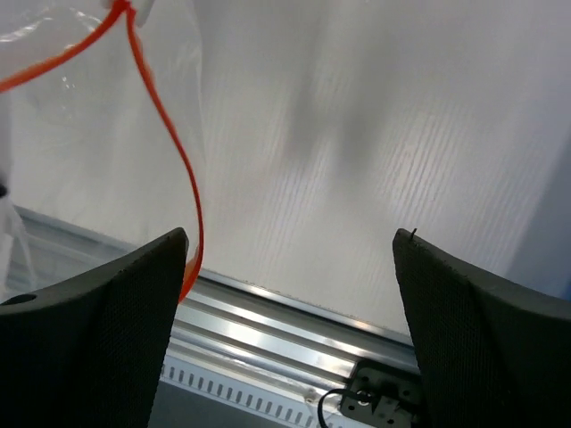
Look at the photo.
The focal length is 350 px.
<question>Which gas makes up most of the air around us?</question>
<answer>Nitrogen makes up most of the air around us.</answer>
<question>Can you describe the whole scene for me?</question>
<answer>Two dark gripper fingers reach in over a plain, pale grey surface. A clear plastic item with an orange-red edge is at the upper left, reaching down to the left finger. Along the bottom are metal rails, a strip with a row of small slots, and a black device with a cable.</answer>
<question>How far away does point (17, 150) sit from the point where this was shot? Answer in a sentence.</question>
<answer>Point (17, 150) is at a depth of 0.334 metres.</answer>
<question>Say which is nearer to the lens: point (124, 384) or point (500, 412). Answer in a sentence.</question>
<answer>For point (124, 384) versus point (500, 412), closer to the camera is point (500, 412).</answer>
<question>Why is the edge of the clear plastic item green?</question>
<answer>The edge of the clear plastic item is orange-red, not green.</answer>
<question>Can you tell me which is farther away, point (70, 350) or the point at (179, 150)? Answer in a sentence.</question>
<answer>Between the point at (179, 150) and point (70, 350), the one that lies farther from the camera is the point at (179, 150).</answer>
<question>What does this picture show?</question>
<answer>It shows a gripper's dark fingers by a clear plastic item with an orange-red edge, above a pale surface bordered by metal rails.</answer>
